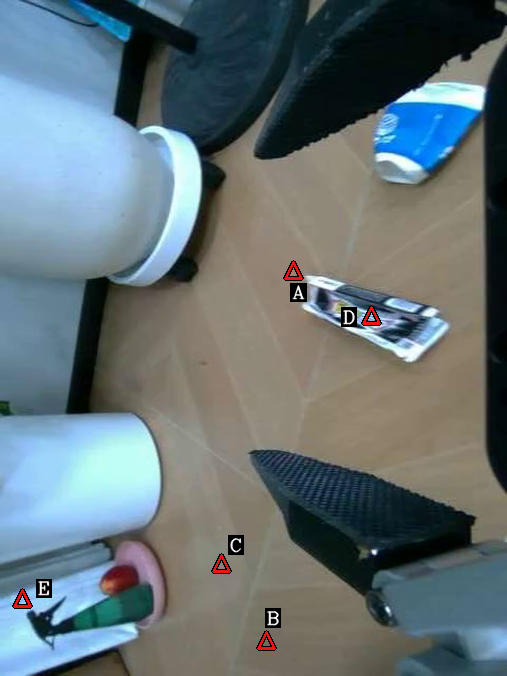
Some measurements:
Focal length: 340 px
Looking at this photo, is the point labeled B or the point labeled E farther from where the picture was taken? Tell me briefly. That's the point labeled E.
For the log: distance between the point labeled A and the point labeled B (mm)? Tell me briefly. I'd say 721 millimeters.
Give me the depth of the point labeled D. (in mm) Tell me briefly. I'd estimate 518 millimeters.
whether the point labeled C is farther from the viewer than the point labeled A Yes.
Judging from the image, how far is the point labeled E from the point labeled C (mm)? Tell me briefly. I get 469 millimeters.
